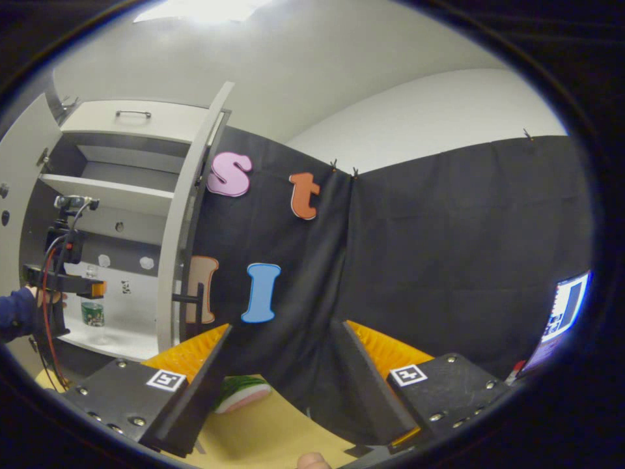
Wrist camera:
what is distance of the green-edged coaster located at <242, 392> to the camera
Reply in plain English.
The green-edged coaster located at <242, 392> is at a depth of 50.9 cm.
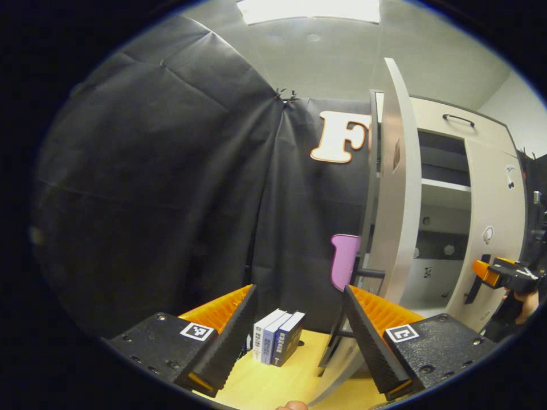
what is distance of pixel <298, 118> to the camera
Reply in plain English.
Pixel <298, 118> is at a depth of 77.2 cm.
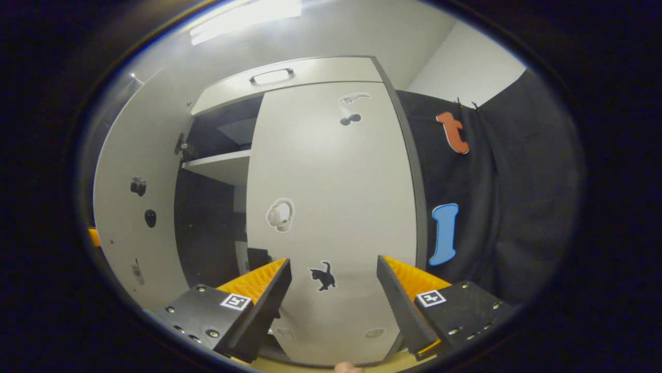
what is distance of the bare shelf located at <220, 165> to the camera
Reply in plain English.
The bare shelf located at <220, 165> is at a depth of 33.0 cm.
